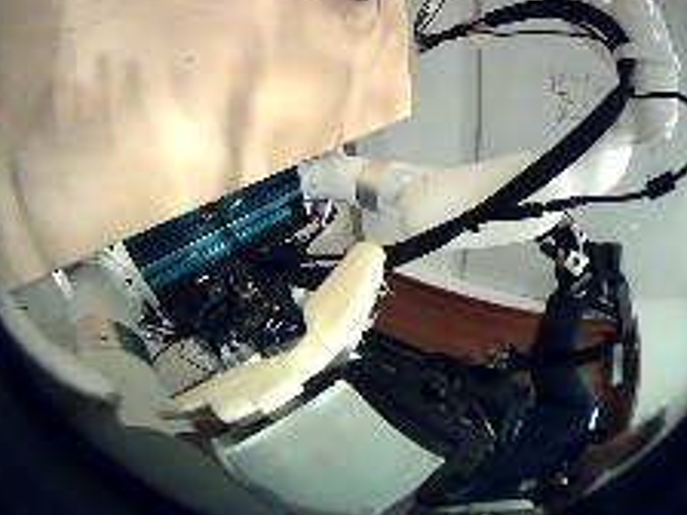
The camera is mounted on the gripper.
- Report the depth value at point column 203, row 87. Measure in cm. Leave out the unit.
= 20.5
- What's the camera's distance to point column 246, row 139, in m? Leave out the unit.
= 0.286
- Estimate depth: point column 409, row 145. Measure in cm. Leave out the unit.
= 118.4
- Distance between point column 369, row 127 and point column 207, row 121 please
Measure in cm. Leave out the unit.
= 37.0
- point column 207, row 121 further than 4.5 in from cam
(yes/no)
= Yes.
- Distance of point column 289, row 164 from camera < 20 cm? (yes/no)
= No.
